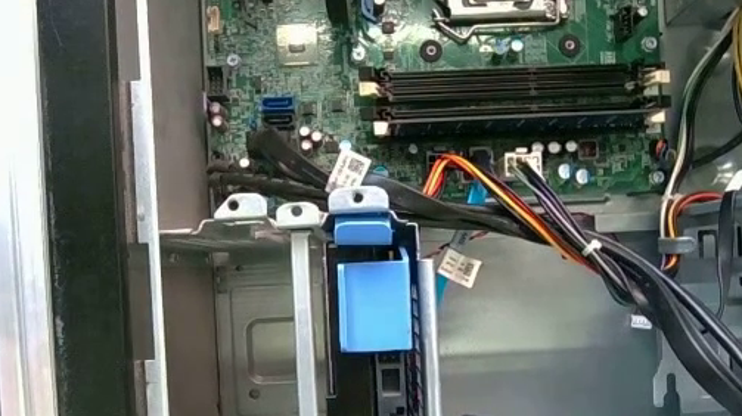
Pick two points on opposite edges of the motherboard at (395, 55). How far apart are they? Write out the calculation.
True size ≈ 24.4 cm
Opposite edges: (205, 55), (658, 55)
Apparent size = 658 - 205 = 453 px
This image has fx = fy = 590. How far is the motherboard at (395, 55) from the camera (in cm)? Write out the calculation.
Distance from the camera = focal length × true size / apparent size = 590 × 24.4 / 453 = 31.8 cm
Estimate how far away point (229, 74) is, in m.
0.307
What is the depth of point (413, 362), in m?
0.181
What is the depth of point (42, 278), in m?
0.324
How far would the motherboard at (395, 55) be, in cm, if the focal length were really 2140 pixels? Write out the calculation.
Distance from the camera = focal length × true size / apparent size = 2140 × 24.4 / 453 = 115.3 cm
